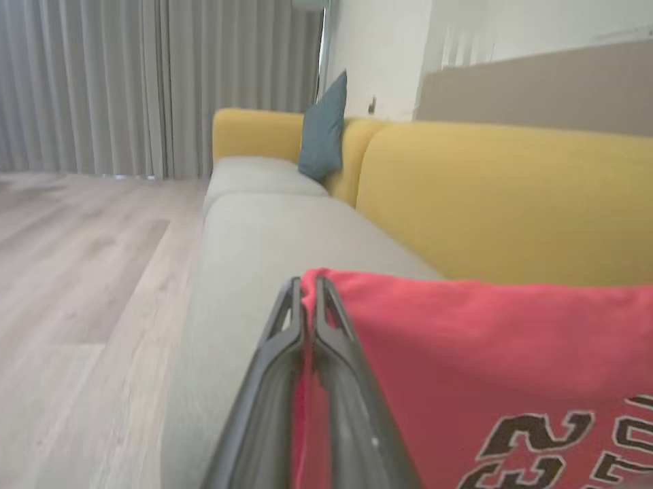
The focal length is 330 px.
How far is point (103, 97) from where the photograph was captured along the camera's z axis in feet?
9.332

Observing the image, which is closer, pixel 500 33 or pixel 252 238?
pixel 252 238

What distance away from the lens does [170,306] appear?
1133 millimetres

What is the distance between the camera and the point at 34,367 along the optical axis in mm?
782

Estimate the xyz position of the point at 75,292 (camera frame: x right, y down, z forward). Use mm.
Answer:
(-916, 174, 1138)

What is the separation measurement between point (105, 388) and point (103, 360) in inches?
4.39

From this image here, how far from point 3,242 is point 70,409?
127.9cm

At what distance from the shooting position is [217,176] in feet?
5.649

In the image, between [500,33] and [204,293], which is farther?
[500,33]

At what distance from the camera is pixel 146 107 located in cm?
296.4

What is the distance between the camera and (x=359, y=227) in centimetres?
104.6

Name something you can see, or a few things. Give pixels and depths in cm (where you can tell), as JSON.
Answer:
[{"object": "teal cushion", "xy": [323, 130], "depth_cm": 162.7}, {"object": "garment", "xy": [516, 353]}, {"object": "yellow backrest", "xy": [551, 197], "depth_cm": 58.9}]

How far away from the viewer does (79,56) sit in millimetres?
2702

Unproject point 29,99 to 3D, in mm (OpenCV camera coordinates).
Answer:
(-2572, -1270, 2686)

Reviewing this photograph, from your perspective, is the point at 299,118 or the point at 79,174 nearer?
the point at 299,118

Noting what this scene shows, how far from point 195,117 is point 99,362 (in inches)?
111.23

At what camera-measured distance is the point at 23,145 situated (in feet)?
9.102

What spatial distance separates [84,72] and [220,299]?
130.39 inches
